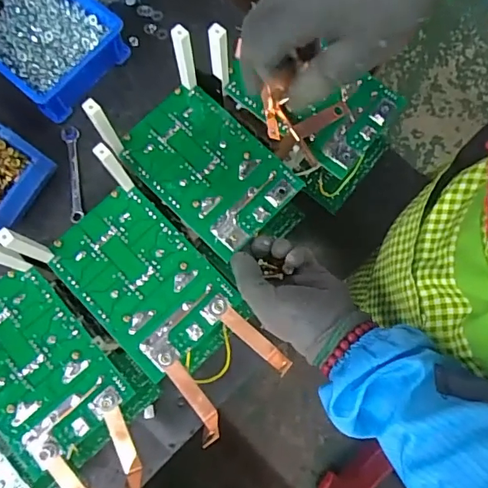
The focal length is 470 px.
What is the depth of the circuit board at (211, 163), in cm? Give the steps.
Edge pixels: (149, 112), (266, 224)
Physical size across the line of sight ≈ 16.1 cm
Size in pixels = √((266 - 149)² + (224 - 112)²) = 162 px
Distance = focal length × physical size / size in pixels = 470 × 16.1 / 162 = 46.7 cm
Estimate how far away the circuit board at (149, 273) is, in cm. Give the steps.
Edge pixels: (88, 213), (210, 348)
Physical size across the line of sight ≈ 17.1 cm
Size in pixels = √((210 - 88)² + (348 - 213)²) = 182 px
Distance = focal length × physical size / size in pixels = 470 × 17.1 / 182 = 44.2 cm
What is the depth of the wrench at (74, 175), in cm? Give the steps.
Edge pixels: (69, 126), (75, 222)
Physical size across the line of sight ≈ 12.4 cm
Size in pixels = √((75 - 69)² + (222 - 126)²) = 96 px
Distance = focal length × physical size / size in pixels = 470 × 12.4 / 96 = 60.7 cm
